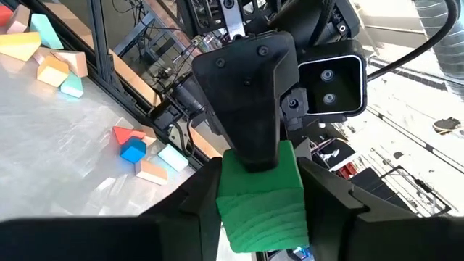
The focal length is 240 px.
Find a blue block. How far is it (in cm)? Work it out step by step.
Pixel: (134, 147)
Opposite edges: (125, 158), (142, 141)
Size in the image = √((142 − 125)² + (158 − 141)²) = 24 px
True size ≈ 4.1 cm
Distance = focal length × true size / size in the image = 240 × 4.1 / 24 = 41.0 cm
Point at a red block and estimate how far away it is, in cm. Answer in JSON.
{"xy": [123, 133], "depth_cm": 42.3}
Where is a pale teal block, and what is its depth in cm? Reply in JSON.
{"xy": [40, 25], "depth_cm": 38.2}
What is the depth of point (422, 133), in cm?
331.0
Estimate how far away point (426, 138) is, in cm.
326.9
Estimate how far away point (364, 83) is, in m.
0.157
